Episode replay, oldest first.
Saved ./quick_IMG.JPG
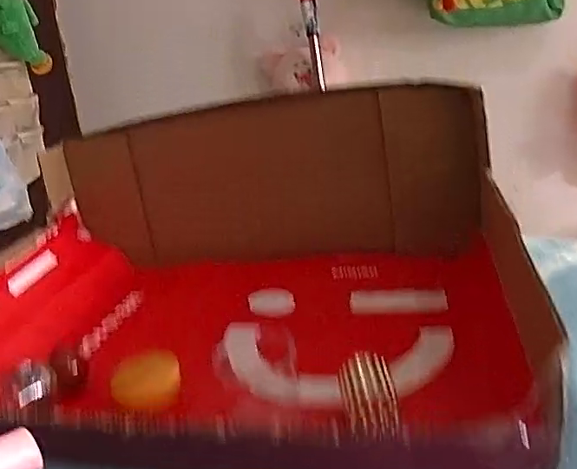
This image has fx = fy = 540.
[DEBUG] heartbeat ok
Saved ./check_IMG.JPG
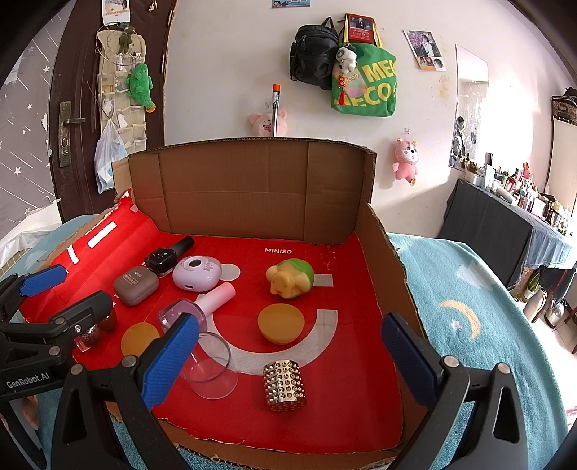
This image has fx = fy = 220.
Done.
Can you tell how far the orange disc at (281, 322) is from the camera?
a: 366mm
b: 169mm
b

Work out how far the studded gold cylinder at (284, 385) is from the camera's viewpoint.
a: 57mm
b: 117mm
b

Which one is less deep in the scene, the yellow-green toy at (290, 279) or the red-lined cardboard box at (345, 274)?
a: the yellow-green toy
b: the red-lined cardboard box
a

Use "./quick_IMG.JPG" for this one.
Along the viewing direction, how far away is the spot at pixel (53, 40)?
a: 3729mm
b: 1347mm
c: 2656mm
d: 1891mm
b

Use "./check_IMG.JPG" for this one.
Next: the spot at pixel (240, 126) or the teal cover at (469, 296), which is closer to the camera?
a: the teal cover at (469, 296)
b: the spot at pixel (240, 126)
a

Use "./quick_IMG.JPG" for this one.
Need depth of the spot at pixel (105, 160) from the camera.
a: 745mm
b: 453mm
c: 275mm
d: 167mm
b

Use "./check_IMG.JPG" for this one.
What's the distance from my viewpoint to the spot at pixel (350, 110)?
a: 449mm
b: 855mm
b

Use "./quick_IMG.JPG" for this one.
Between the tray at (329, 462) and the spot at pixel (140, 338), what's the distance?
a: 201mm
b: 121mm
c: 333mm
a

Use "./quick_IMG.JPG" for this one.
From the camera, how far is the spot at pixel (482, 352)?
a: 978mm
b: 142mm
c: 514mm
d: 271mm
d

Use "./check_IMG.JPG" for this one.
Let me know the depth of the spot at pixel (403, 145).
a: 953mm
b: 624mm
a

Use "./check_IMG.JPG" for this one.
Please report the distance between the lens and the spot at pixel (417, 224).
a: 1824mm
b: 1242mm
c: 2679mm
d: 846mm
b

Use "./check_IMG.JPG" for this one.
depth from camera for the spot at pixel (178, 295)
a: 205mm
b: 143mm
a

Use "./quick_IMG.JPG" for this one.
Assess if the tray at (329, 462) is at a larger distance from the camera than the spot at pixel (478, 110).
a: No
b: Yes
a

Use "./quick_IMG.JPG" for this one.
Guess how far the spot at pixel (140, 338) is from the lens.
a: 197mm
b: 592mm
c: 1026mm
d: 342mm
d

